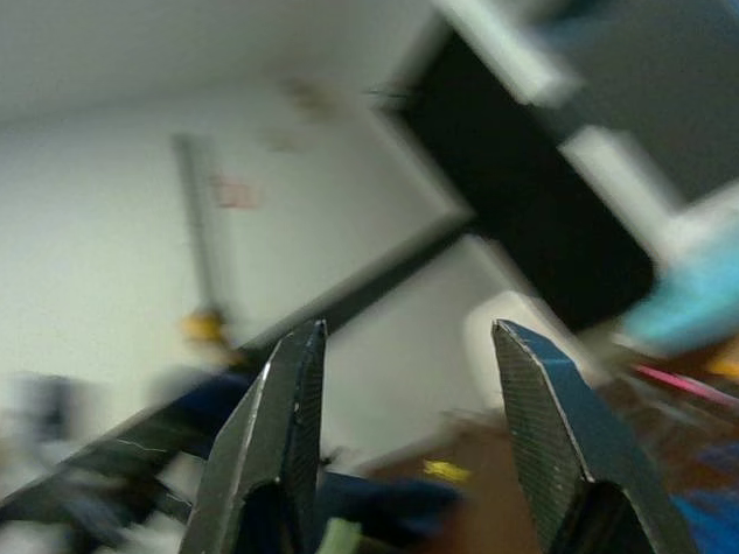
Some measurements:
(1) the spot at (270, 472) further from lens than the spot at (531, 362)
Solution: No.
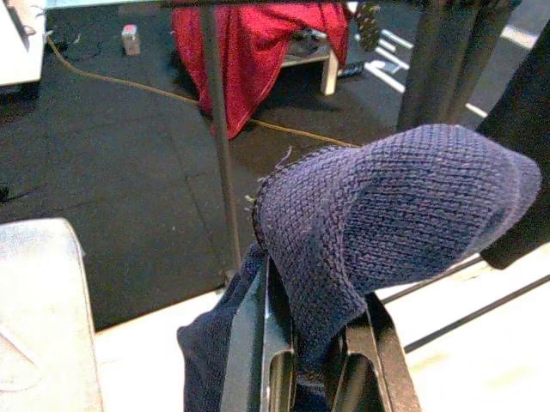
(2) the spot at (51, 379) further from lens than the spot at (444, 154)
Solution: Yes.
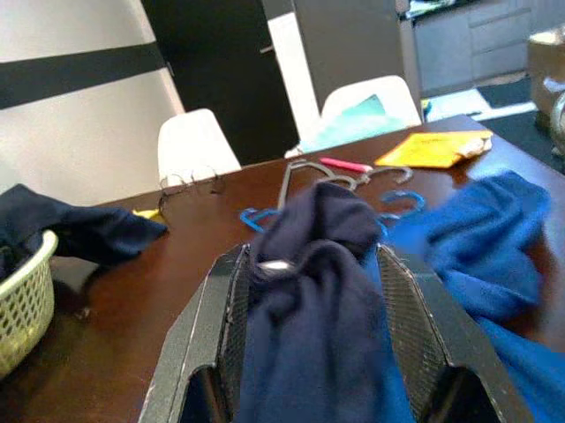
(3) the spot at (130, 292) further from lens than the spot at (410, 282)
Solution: Yes.
